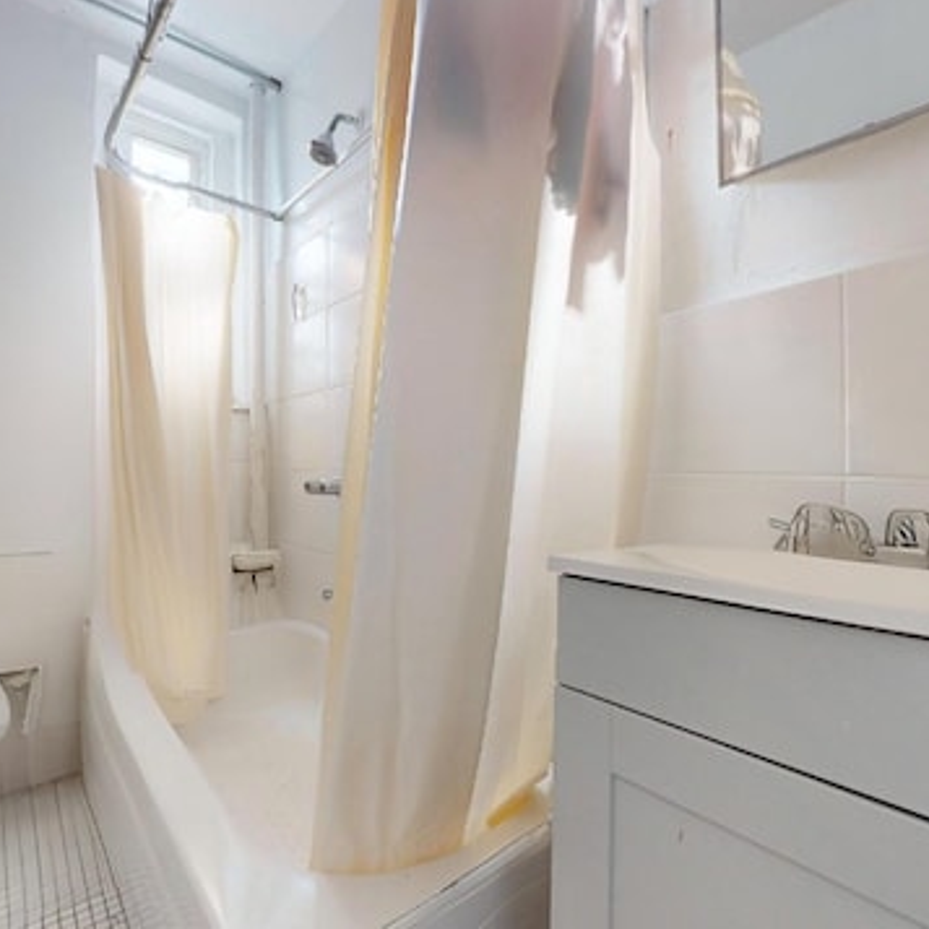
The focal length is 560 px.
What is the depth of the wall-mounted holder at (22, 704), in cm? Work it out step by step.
Edge pixels: (22, 667), (22, 735)
Real size ≈ 19.5 cm
Size in the image = 735 - 667 = 68 px
Distance = focal length · real size / size in the image = 560 · 19.5 / 68 = 160.6 cm
